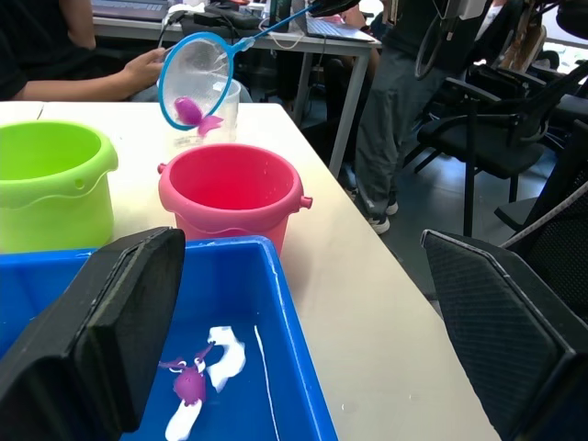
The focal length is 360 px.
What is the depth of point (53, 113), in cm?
52.5
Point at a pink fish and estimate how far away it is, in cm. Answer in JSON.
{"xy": [188, 110], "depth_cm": 31.0}
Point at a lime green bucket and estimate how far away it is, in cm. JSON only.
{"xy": [60, 220], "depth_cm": 27.0}
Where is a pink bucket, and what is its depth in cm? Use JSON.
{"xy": [225, 197], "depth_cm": 32.8}
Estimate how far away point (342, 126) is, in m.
1.37
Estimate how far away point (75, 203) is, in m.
0.27
